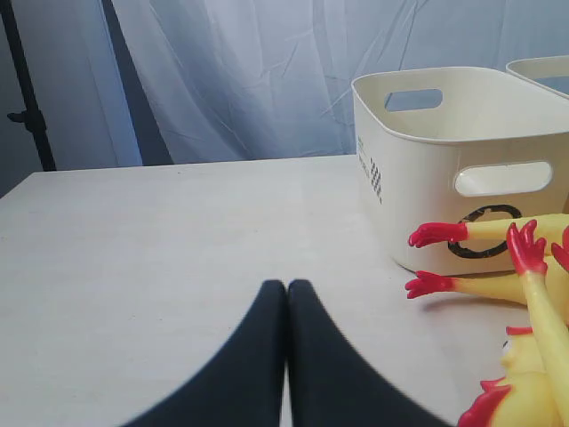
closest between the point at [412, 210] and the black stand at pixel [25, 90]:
the point at [412, 210]
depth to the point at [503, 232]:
34 centimetres
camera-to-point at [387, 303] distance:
39 centimetres
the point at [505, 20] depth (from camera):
72 centimetres
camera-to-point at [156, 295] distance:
43 centimetres
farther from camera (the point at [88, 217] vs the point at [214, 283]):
the point at [88, 217]
